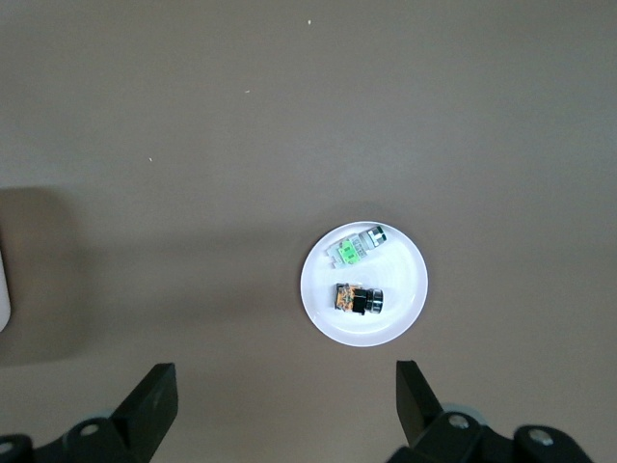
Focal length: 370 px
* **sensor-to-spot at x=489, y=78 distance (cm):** 52.9
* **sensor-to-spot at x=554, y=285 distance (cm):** 56.3
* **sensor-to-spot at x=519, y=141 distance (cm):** 54.0
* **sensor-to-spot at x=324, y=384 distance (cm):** 56.8
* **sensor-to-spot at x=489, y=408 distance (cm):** 58.0
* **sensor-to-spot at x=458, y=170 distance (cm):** 54.1
